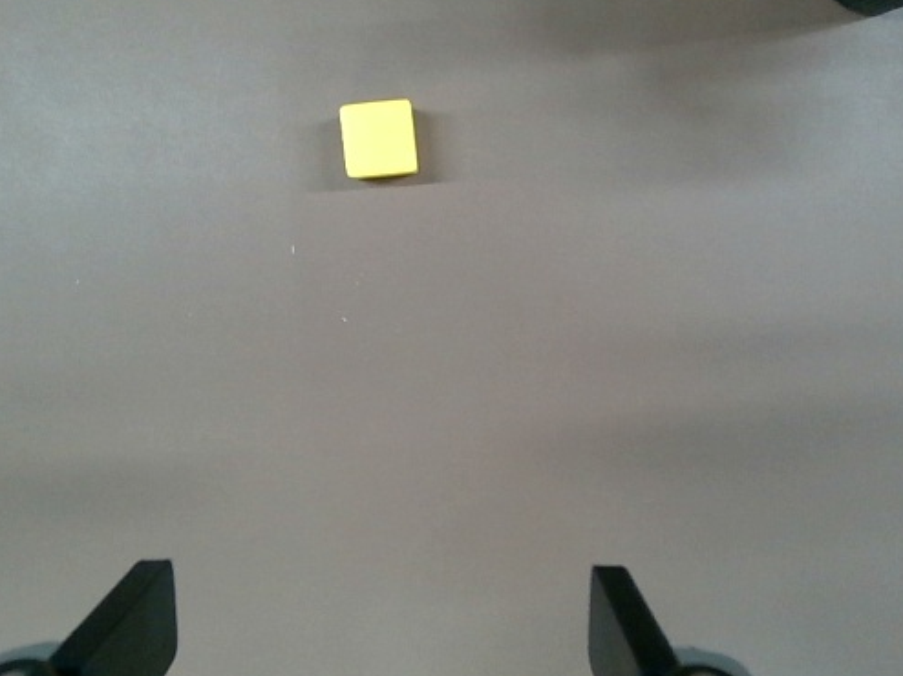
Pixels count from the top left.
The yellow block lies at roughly 19.3 inches from the camera.
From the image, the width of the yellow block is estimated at 1.9 inches.
